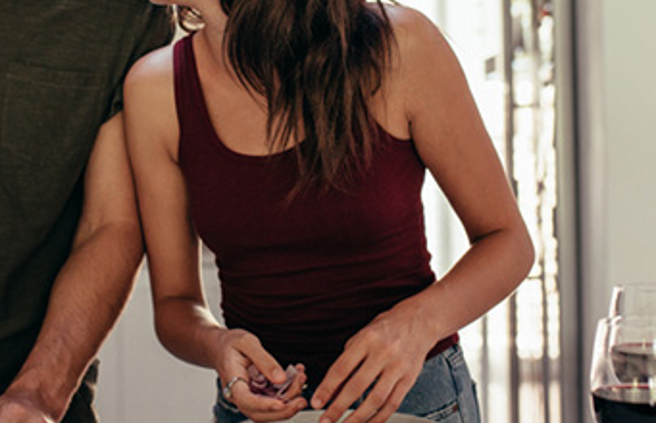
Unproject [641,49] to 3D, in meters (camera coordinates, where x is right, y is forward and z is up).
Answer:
(0.79, 2.96, 0.41)

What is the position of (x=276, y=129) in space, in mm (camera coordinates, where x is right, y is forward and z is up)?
(-63, 1406, 100)

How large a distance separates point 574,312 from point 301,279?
193 centimetres

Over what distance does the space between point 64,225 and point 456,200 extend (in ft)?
1.70

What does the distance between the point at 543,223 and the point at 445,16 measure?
3.47 meters

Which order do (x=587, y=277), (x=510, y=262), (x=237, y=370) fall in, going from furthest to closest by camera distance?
1. (x=587, y=277)
2. (x=510, y=262)
3. (x=237, y=370)

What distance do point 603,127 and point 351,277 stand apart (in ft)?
5.68

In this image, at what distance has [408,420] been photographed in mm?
1204

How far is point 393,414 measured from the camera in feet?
3.97

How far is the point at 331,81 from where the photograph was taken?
1.38 m

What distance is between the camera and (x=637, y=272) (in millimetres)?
2982

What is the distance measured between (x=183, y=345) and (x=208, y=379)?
8.34 feet

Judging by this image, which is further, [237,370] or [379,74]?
[379,74]

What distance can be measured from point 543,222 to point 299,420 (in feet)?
7.34

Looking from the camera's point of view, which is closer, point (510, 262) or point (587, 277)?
point (510, 262)

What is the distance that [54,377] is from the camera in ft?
4.43

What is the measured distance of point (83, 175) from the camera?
1.53 metres

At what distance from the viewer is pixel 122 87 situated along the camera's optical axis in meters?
1.50

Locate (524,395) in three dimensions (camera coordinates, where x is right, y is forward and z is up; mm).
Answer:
(584, 3551, -548)

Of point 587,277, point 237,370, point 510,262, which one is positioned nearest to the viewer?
point 237,370

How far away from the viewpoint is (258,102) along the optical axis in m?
1.44

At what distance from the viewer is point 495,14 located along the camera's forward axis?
15.9 feet
